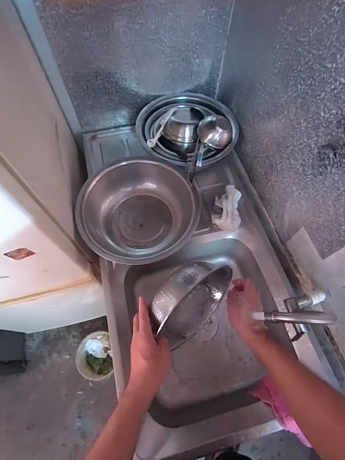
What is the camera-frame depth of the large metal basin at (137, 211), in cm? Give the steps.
Opposite edges: (74, 211), (200, 211)
Real size across the line of sight ~ 36.0 cm
Size in the image = 200 - 74 = 126 px
Focal length ~ 240 px
Depth = focal length * real size / size in the image = 240 * 36.0 / 126 = 68.6 cm
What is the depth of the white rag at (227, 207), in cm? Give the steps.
Opposite edges: (228, 184), (227, 231)
Real size across the line of sight ~ 14.7 cm
Size in the image = sqrt((228 - 227)**2 + (231 - 184)**2) = 47 px
Depth = focal length * real size / size in the image = 240 * 14.7 / 47 = 75.1 cm
